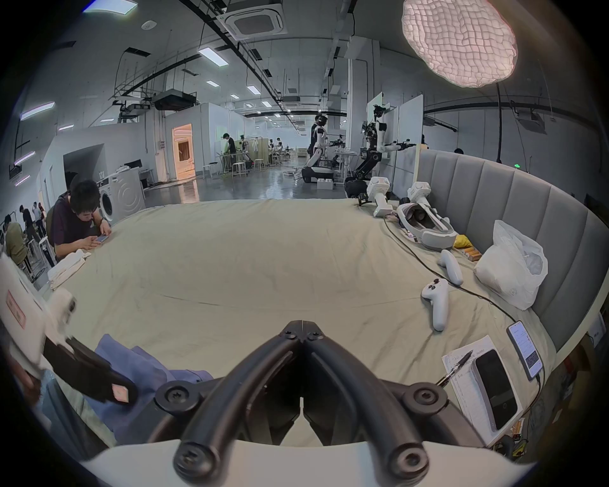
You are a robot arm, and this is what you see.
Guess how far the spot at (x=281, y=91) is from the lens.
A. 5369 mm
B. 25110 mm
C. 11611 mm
A
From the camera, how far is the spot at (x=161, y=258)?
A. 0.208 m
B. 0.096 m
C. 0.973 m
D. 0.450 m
D
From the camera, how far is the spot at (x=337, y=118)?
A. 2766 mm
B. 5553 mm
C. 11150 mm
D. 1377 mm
B
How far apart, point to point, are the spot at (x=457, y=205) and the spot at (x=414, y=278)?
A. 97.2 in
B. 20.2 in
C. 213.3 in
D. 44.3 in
B
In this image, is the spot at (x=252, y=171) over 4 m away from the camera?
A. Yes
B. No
A
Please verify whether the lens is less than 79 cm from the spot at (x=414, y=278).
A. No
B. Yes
B
